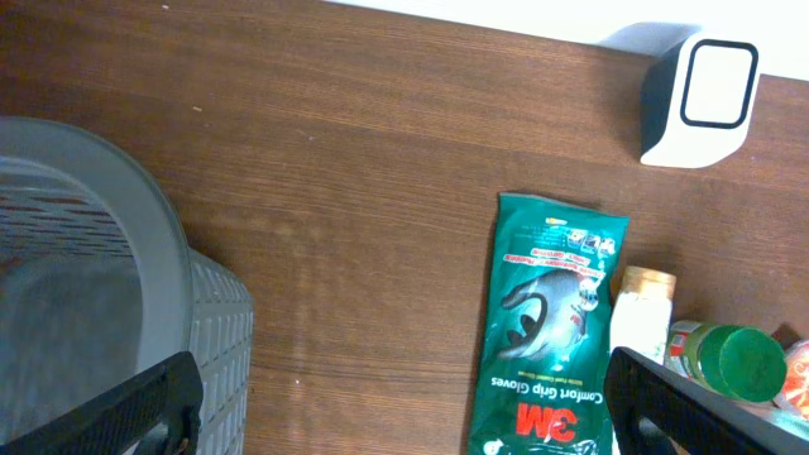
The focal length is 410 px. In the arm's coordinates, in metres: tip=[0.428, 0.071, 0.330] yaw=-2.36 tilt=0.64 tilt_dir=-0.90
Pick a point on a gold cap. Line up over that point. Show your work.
Gold cap: at (647, 282)
Going straight down, the gripper lands at: (376, 319)
Offset right in the image ≈ 0.274 m
Offset up in the image ≈ 0.040 m
Image right, in the arm's axes = (cos(yaw), sin(yaw)) = (cos(-2.36), sin(-2.36)) = (-0.710, -0.704)
Image up, in the arm's axes = (-sin(yaw), cos(yaw)) = (0.704, -0.710)
Move = offset right · image right + offset up · image up = 0.274 · (-0.710, -0.704) + 0.040 · (0.704, -0.710) = (-0.166, -0.221) m
Goal = tip + move = (0.428, 0.071) + (-0.166, -0.221) = (0.262, -0.150) m
Length of the move = √((-0.166)² + (-0.221)²) = 0.276 m
Lined up to begin with (within 0.02 m)? 0.276 ≥ 0.02, so no
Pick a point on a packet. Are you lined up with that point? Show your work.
Packet: at (540, 415)
Going straight down, the gripper lands at: (376, 319)
Offset right in the image ≈ 0.163 m
Offset up in the image ≈ -0.091 m
Image right, in the arm's axes = (cos(yaw), sin(yaw)) = (cos(-2.36), sin(-2.36)) = (-0.710, -0.704)
Image up, in the arm's axes = (-sin(yaw), cos(yaw)) = (0.704, -0.710)
Move = offset right · image right + offset up · image up = 0.163 · (-0.710, -0.704) + (-0.091) · (0.704, -0.710) = (-0.180, -0.050) m
Goal = tip + move = (0.428, 0.071) + (-0.180, -0.050) = (0.248, 0.021) m
Length of the move = √((-0.180)² + (-0.050)²) = 0.187 m
Lined up (within 0.02 m)? 0.187 ≥ 0.02, so no
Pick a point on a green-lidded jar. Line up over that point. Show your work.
Green-lidded jar: at (726, 355)
Going straight down, the gripper lands at: (376, 319)
Offset right in the image ≈ 0.313 m
Offset up in the image ≈ -0.028 m
Image right, in the arm's axes = (cos(yaw), sin(yaw)) = (cos(-2.36), sin(-2.36)) = (-0.710, -0.704)
Image up, in the arm's axes = (-sin(yaw), cos(yaw)) = (0.704, -0.710)
Move = offset right · image right + offset up · image up = 0.313 · (-0.710, -0.704) + (-0.028) · (0.704, -0.710) = (-0.242, -0.200) m
Goal = tip + move = (0.428, 0.071) + (-0.242, -0.200) = (0.186, -0.129) m
Length of the move = √((-0.242)² + (-0.200)²) = 0.314 m
Lined up to begin with (within 0.02 m)? 0.314 ≥ 0.02, so no
